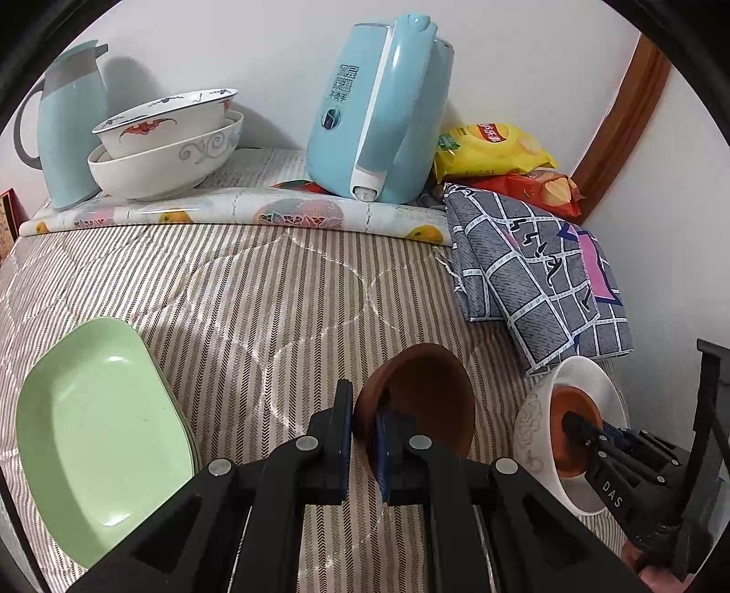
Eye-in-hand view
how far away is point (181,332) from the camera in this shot Point (181,332) lies at roughly 0.172 m from the camera.
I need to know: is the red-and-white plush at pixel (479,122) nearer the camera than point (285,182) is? I can't see the red-and-white plush here.
